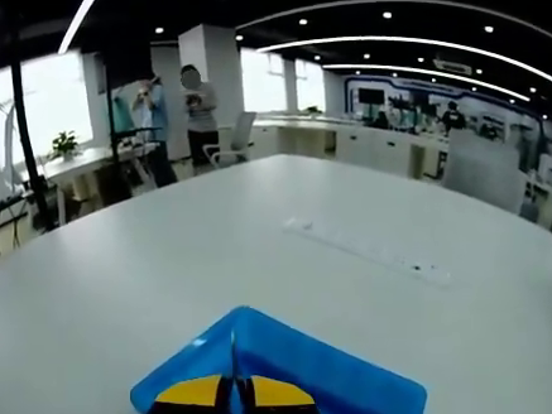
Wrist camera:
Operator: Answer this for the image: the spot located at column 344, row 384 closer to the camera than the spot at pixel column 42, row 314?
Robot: Yes.
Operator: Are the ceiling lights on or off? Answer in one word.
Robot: On
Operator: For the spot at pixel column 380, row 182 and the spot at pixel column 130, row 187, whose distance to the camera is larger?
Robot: spot at pixel column 130, row 187
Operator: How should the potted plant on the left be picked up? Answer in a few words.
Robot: By its pot, kept upright.
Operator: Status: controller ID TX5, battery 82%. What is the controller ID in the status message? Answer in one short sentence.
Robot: The controller ID is TX5.
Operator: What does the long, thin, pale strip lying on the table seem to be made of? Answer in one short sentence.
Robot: It seems to be made of clear or pale plastic.
